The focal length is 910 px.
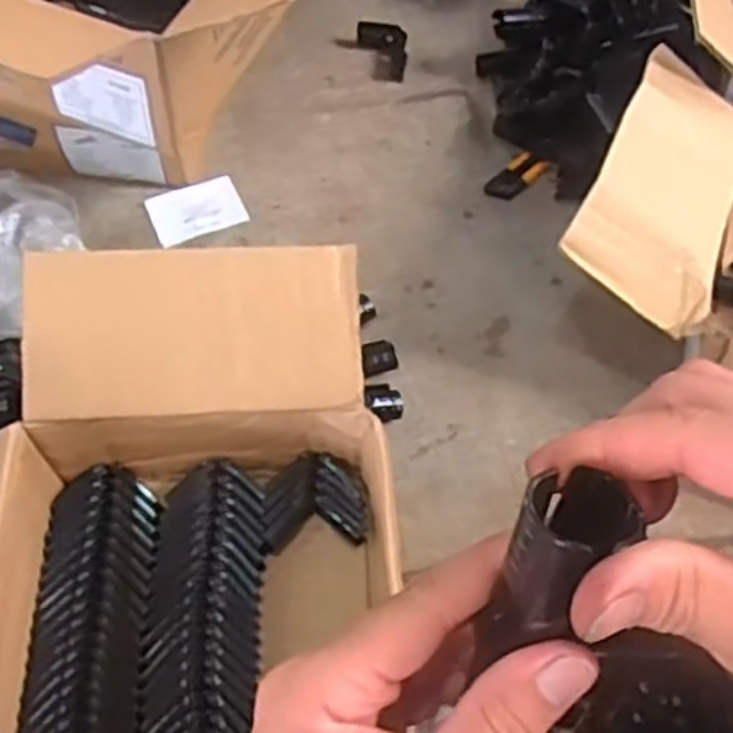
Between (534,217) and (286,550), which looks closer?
(286,550)

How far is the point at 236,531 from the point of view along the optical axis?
78.6 centimetres

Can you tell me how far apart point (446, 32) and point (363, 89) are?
0.150m

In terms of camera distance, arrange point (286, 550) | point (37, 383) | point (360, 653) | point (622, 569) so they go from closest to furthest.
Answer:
point (622, 569), point (360, 653), point (37, 383), point (286, 550)

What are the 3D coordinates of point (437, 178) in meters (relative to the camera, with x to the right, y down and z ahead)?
(0.082, -0.215, 1.029)

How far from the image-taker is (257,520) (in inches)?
30.63

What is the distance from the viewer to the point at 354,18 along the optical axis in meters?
1.171

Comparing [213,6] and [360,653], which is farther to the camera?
[213,6]

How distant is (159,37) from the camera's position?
0.760 meters

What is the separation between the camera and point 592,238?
774mm

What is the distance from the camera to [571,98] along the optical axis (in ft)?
3.255

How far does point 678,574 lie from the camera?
24.0 cm

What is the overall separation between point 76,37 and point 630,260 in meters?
0.494

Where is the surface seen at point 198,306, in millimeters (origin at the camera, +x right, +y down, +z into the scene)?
(-135, -49, 744)

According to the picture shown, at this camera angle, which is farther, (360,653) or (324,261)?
(324,261)

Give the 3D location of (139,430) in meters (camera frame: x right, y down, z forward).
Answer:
(-0.186, 0.052, 0.760)

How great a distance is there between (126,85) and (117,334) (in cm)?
23.4

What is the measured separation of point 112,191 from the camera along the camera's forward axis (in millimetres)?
1018

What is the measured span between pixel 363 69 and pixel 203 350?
0.534 m

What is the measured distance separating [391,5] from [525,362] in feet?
1.908

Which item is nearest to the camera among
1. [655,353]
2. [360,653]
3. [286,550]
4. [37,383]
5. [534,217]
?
[360,653]

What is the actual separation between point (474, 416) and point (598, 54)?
1.562 feet

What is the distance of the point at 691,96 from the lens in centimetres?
86.3
